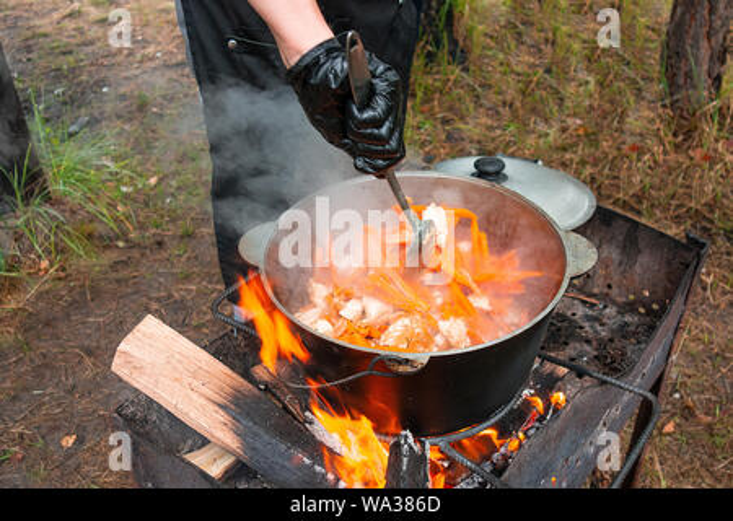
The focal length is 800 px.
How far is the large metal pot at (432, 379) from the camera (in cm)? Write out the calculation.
Edges: (258, 272), (567, 272)
Physical size ≈ 33.0 cm
Size in the image = 567 - 258 = 309 px
Distance = focal length · physical size / size in the image = 800 · 33.0 / 309 = 85.4 cm
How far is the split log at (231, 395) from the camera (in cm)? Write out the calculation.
Edges: (124, 336), (332, 485)
Physical size ≈ 29.2 cm
Size in the image = √((332 - 124)² + (485 - 336)²) = 256 px
Distance = focal length · physical size / size in the image = 800 · 29.2 / 256 = 91.2 cm
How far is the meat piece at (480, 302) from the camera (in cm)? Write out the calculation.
Edges: (468, 299), (491, 304)
Physical size ≈ 2.7 cm
Size in the image = √((491 - 468)² + (304 - 299)²) = 24 px
Distance = focal length · physical size / size in the image = 800 · 2.7 / 24 = 90.0 cm
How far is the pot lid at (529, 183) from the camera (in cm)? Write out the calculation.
Edges: (445, 159), (585, 223)
Physical size ≈ 21.5 cm
Size in the image = √((585 - 445)² + (223 - 159)²) = 154 px
Distance = focal length · physical size / size in the image = 800 · 21.5 / 154 = 111.7 cm
